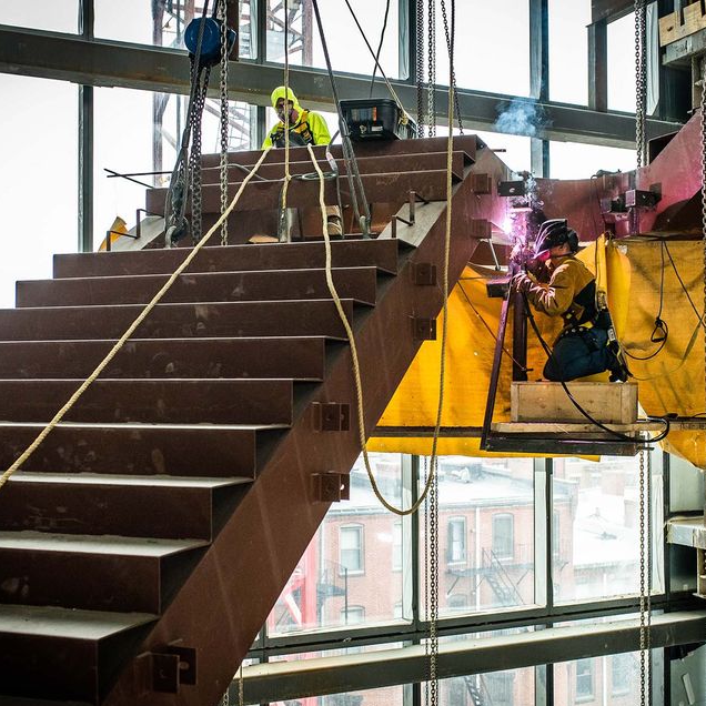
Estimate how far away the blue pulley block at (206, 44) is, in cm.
412.5
